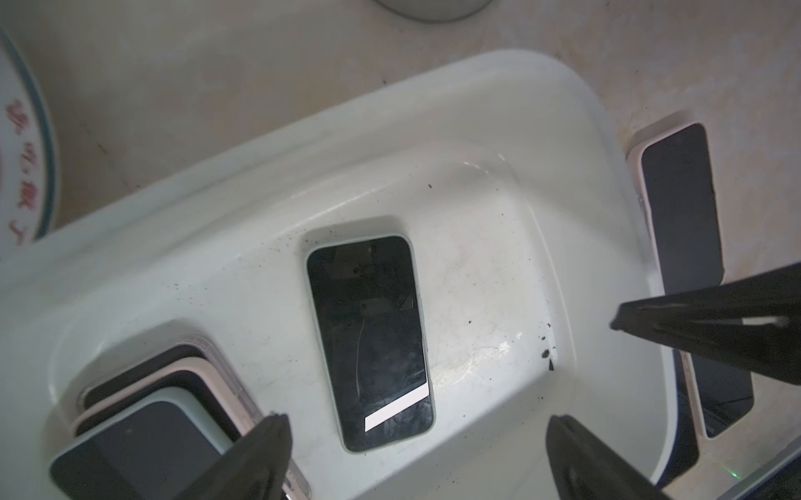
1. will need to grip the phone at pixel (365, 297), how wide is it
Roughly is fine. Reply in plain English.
Probably around 72 millimetres.
